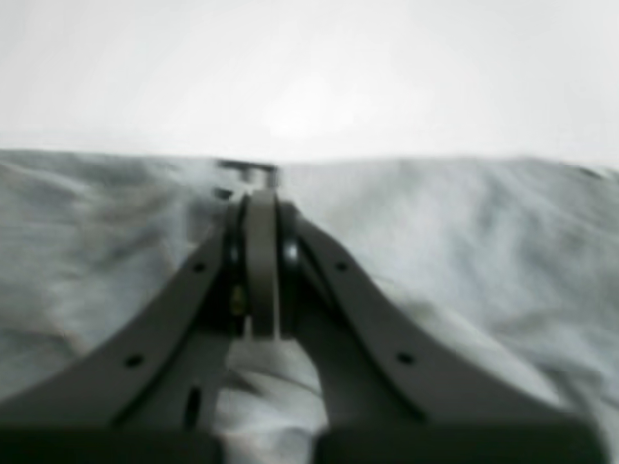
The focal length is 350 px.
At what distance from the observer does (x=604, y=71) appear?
0.855 ft

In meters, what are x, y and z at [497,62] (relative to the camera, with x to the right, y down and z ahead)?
(0.128, -0.117, 0.257)

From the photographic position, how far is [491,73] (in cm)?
25.4

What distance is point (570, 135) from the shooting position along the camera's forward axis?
0.248m

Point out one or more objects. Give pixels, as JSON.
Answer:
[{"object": "lettering", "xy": [244, 170]}, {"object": "cloth", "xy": [18, 257]}]

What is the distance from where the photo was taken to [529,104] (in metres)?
0.251

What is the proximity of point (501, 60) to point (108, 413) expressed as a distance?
11.85 inches

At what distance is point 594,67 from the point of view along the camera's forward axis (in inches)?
10.27

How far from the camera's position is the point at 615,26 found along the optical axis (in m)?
0.267

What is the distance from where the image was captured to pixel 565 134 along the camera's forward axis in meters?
0.248

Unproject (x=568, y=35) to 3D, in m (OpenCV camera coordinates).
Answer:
(0.179, -0.137, 0.265)

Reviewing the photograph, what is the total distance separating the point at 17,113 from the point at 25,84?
0.024 meters

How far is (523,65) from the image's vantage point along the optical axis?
25.8 cm
